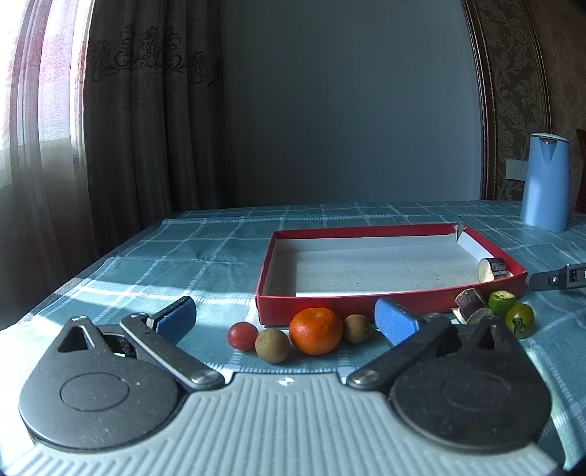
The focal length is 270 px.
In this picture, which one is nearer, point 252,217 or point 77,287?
point 77,287

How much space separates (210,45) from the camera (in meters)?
1.124

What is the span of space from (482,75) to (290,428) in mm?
1296

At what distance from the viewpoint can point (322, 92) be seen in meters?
1.157

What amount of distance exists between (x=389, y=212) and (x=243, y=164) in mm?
945

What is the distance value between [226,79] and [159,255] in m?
1.181

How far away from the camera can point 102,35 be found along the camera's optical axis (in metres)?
0.591

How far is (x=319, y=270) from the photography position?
1.153ft

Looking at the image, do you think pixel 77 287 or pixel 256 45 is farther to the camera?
pixel 256 45

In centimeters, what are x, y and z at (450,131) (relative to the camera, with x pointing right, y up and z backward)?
(73.1, 44.8, -99.7)

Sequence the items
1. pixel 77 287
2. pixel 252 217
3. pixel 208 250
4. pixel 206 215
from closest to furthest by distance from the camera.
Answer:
pixel 77 287 → pixel 208 250 → pixel 252 217 → pixel 206 215

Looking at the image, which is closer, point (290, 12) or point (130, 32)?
point (130, 32)

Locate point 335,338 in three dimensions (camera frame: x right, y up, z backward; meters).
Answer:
(0.039, -0.084, -0.204)

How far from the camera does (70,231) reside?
2.050ft

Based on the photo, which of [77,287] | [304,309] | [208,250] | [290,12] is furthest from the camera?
[290,12]

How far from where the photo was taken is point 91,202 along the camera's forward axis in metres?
0.644

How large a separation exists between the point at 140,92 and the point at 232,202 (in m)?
0.776

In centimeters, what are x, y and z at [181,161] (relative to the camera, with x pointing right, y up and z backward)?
(-41.1, 28.0, -99.1)

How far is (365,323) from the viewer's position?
0.705 ft

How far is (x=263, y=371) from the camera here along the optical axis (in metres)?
0.191

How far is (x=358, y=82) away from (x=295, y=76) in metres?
0.303

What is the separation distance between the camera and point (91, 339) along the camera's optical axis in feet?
0.230

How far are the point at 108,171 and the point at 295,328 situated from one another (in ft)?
2.843
